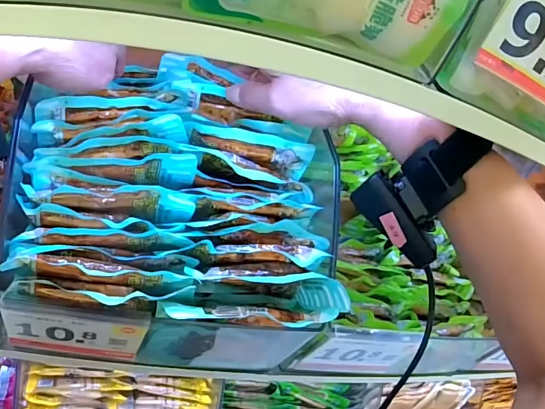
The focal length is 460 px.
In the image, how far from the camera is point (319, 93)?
28.7cm

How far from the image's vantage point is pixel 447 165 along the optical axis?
0.818 ft

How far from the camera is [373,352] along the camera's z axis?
0.337m

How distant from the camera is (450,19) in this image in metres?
0.182

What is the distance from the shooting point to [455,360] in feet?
1.332

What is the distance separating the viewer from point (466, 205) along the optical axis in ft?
0.821

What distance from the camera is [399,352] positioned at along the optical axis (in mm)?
343

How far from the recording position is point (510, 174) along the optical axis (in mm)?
238
